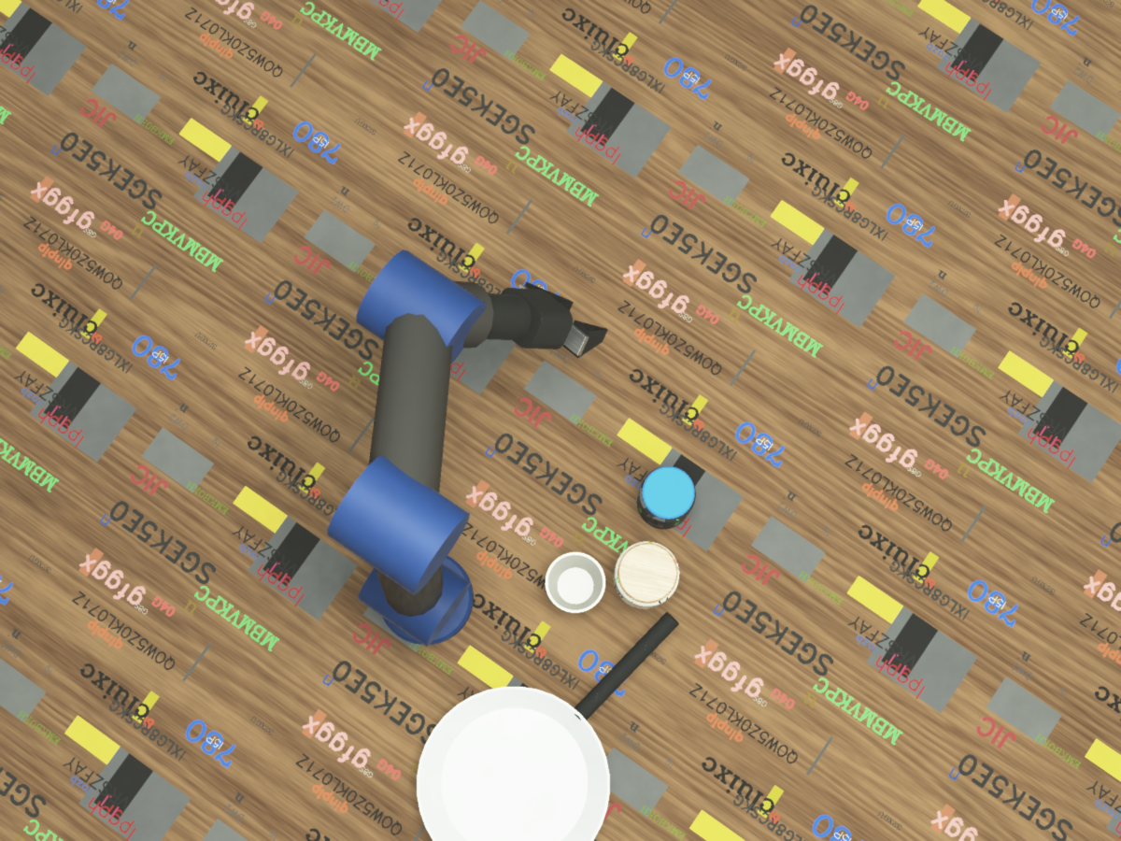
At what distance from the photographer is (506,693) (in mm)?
2069

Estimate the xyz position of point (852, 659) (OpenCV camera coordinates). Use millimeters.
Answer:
(373, 305, 2106)

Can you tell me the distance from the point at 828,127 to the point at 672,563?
2.109ft

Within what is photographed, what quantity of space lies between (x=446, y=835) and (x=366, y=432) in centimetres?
52.6

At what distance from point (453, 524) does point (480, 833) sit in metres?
0.710

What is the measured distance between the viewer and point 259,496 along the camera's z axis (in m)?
2.147

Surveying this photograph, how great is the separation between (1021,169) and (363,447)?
0.952 metres

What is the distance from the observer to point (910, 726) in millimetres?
2092

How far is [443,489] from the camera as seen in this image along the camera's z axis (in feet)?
7.039

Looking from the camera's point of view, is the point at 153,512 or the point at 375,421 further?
the point at 153,512

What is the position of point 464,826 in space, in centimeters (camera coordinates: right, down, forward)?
(-12.1, 51.2, 207.4)

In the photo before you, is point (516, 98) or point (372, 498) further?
point (516, 98)

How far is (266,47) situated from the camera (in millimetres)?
2243

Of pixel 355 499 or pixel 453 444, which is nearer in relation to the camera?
pixel 355 499

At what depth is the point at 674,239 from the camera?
2194mm

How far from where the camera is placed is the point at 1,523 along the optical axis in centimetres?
214.5

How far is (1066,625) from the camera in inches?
83.05
